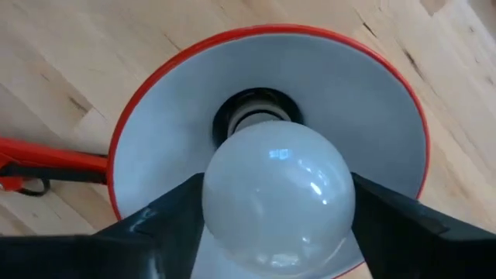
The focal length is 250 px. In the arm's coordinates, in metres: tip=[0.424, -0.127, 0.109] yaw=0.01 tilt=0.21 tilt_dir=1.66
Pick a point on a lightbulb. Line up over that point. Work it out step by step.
Lightbulb: pixel (277, 197)
Going straight down, the gripper lands at: (276, 182)
Gap right in the image ≈ -0.002 m
Gap up in the image ≈ 0.004 m
Image right, in the arm's axes = (cos(yaw), sin(yaw)) = (cos(0.01), sin(0.01)) = (1.000, 0.010)
Image up, in the arm's axes = (-sin(yaw), cos(yaw)) = (-0.010, 1.000)
Move = gap right · image right + gap up · image up = -0.002 · (1.000, 0.010) + 0.004 · (-0.010, 1.000) = (-0.002, 0.004) m
New position = tip + move = (0.424, -0.127) + (-0.002, 0.004) = (0.422, -0.123) m
Distance to move = √((-0.002)² + 0.004²) = 0.004 m
Lined up before moving (within 0.02 m)? 0.004 < 0.02, so yes
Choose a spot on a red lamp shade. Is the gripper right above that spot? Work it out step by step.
Red lamp shade: pixel (387, 116)
Going straight down, the gripper lands at: (276, 182)
Gap right in the image ≈ 0.048 m
Gap up in the image ≈ 0.029 m
Image right, in the arm's axes = (cos(yaw), sin(yaw)) = (cos(0.01), sin(0.01)) = (1.000, 0.010)
Image up, in the arm's axes = (-sin(yaw), cos(yaw)) = (-0.010, 1.000)
Move = gap right · image right + gap up · image up = 0.048 · (1.000, 0.010) + 0.029 · (-0.010, 1.000) = (0.048, 0.029) m
New position = tip + move = (0.424, -0.127) + (0.048, 0.029) = (0.472, -0.098) m
Distance to move = √(0.048² + 0.029²) = 0.056 m
Lined up (within 0.02 m)? 0.056 ≥ 0.02, so no
